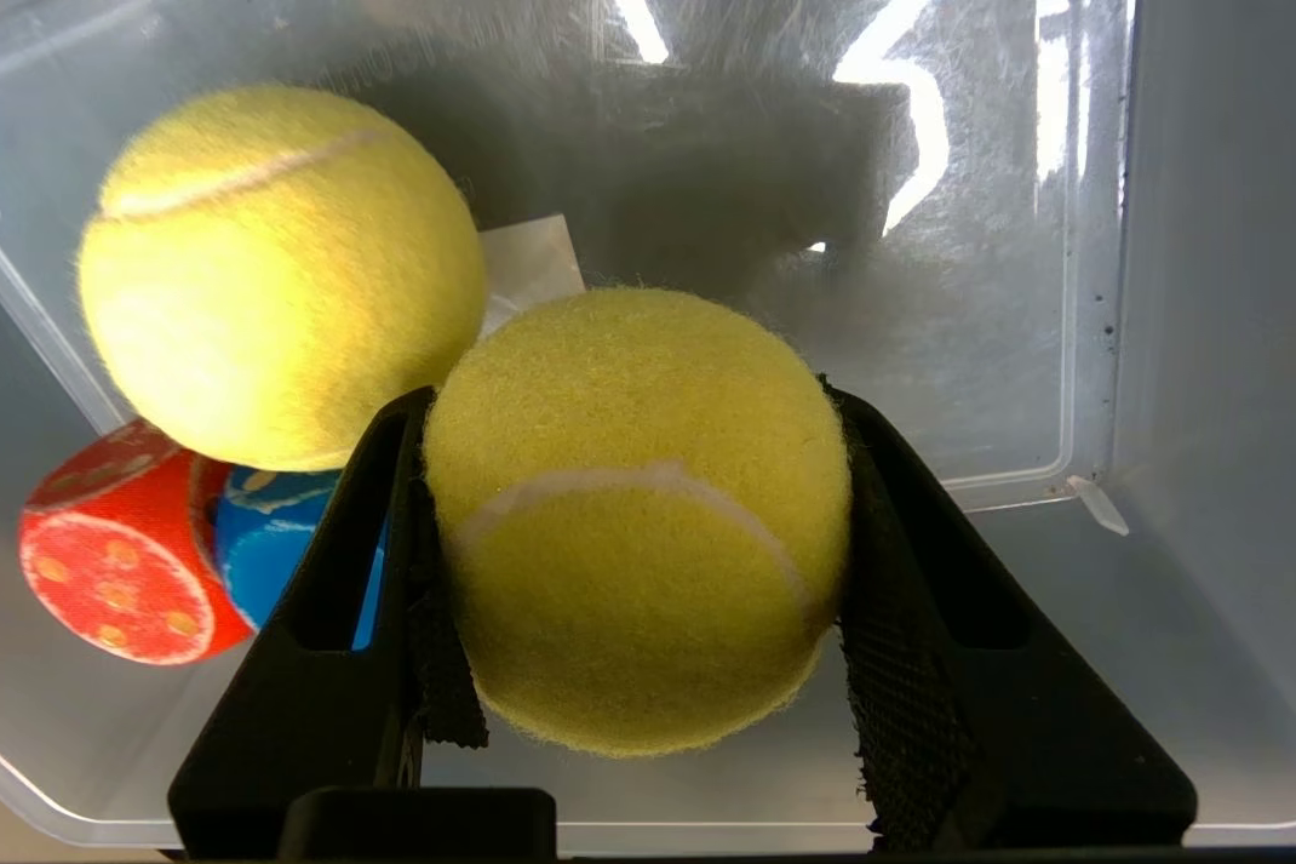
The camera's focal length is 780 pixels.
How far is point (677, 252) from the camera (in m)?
0.156
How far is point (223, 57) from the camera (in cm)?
15.2
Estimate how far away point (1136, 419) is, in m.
0.148
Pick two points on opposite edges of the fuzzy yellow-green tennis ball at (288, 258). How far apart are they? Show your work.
Real span ~ 6.3 cm
Edges: (126, 395), (421, 147)
Apparent span = sqrt((421 - 126)**2 + (395 - 147)**2) = 385 px
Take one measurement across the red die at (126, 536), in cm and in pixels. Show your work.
Real span ~ 5.4 cm
Edges: (114, 432), (142, 662)
Apparent span = sqrt((142 - 114)**2 + (662 - 432)**2) = 232 px
